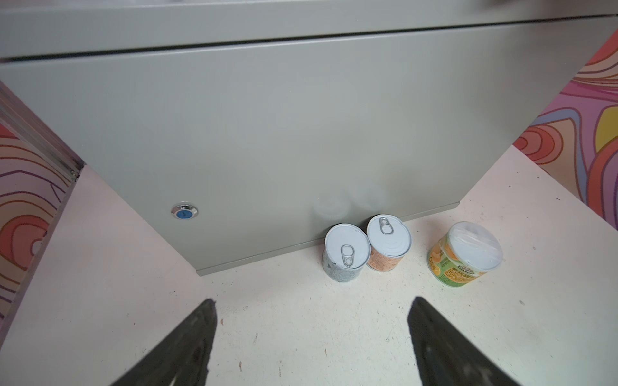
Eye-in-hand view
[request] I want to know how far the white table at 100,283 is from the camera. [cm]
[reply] 36.4
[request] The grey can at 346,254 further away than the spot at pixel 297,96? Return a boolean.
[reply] True
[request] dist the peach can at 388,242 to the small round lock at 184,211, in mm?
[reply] 300
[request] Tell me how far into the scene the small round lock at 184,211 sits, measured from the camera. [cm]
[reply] 24.6
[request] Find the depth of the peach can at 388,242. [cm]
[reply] 35.8
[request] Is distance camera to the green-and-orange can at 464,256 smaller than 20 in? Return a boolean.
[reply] True
